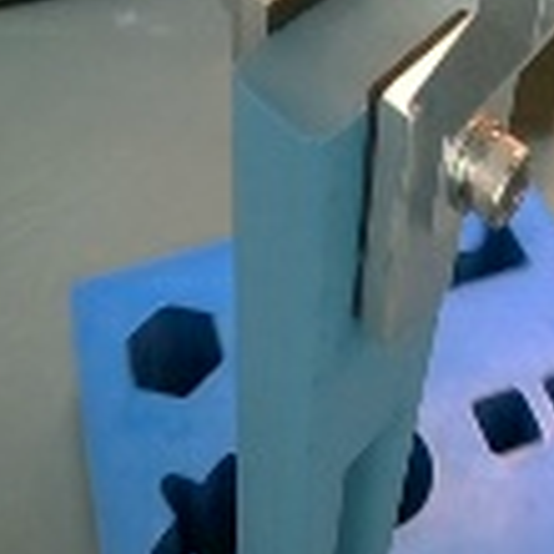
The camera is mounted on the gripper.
| more distant: pixel (x=405, y=244) or pixel (x=324, y=410) | pixel (x=324, y=410) |
| relative depth pixel (x=158, y=360) wrt pixel (x=289, y=173) (inches) | 9.6 |
| front-most of pixel (x=475, y=254), pixel (x=385, y=47) | pixel (x=385, y=47) |
| estimated depth of pixel (x=319, y=375) (inches) | 5.8 |
| measured distance pixel (x=385, y=47) to pixel (x=405, y=244) (inches) | 0.9 |
| est. distance pixel (x=324, y=410) to pixel (x=158, y=360) (inches) | 8.7 |
